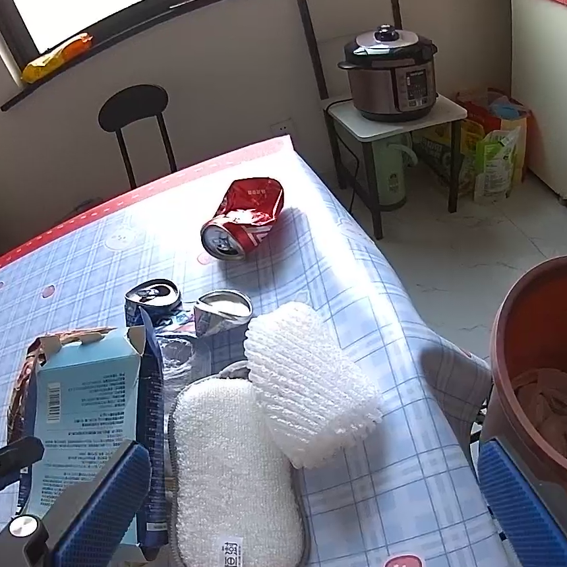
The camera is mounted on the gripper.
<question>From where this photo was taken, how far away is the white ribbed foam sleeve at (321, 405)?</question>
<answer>9.7 inches</answer>
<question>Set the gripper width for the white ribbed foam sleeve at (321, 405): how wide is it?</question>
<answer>2.6 inches</answer>
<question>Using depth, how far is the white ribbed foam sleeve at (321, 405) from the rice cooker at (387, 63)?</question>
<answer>41.8 inches</answer>
